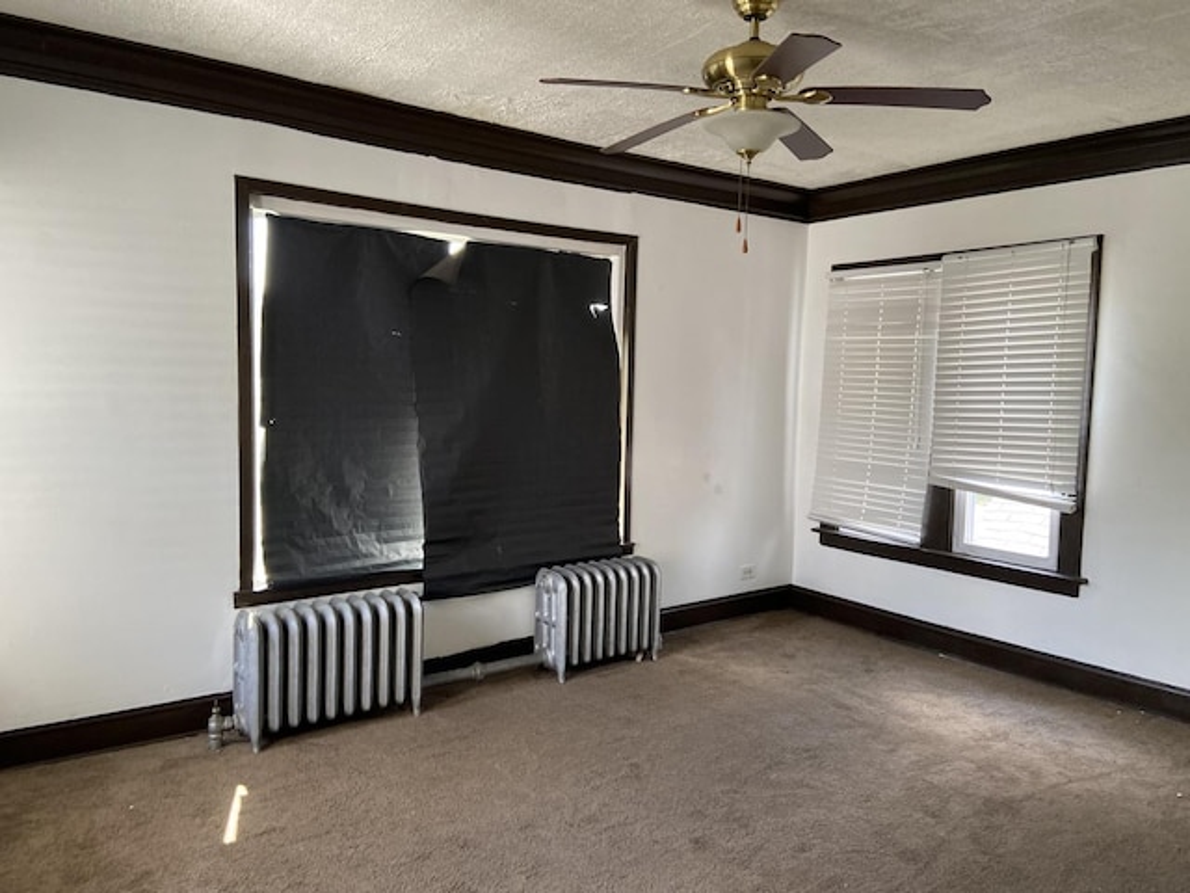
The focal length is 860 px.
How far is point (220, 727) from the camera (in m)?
3.40
